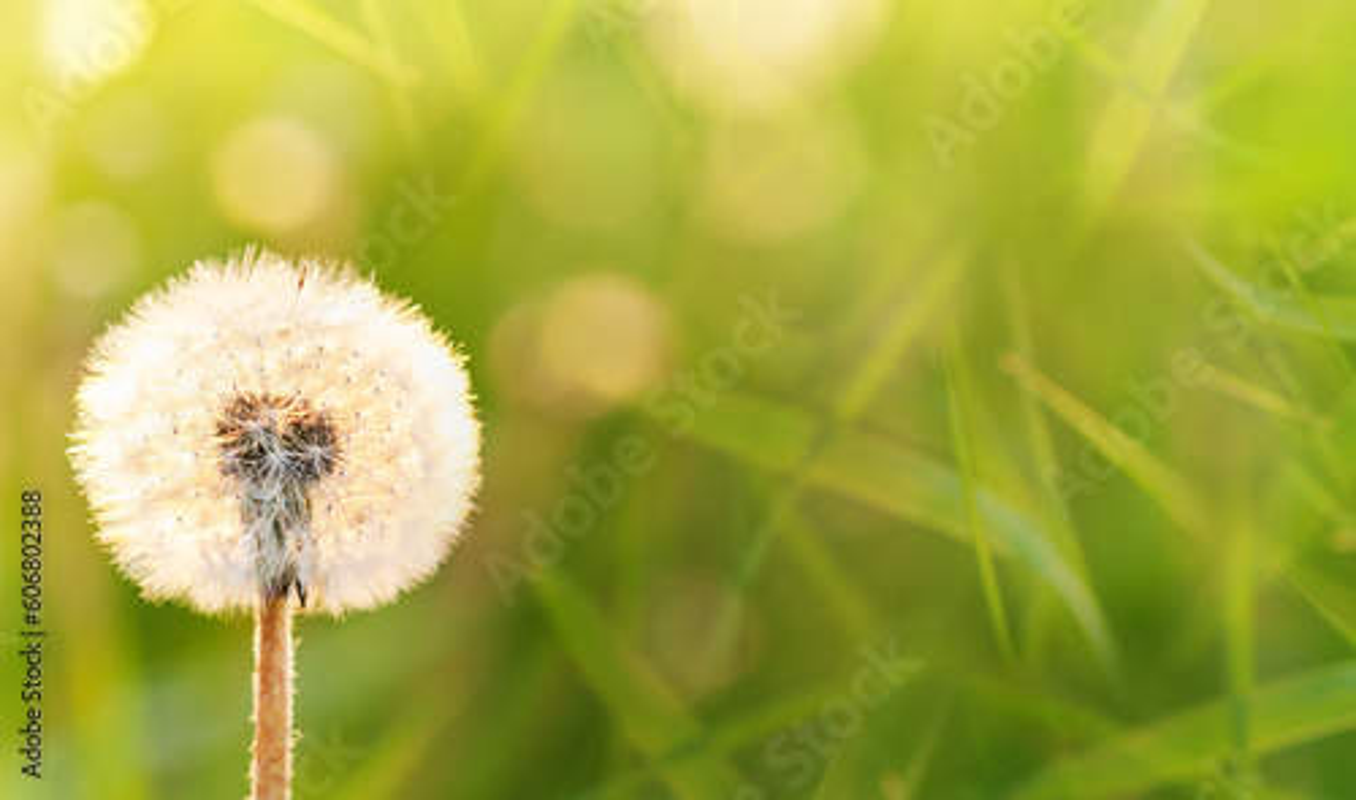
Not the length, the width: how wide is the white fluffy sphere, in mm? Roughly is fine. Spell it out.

Forty-five millimetres

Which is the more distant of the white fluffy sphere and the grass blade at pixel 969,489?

The grass blade

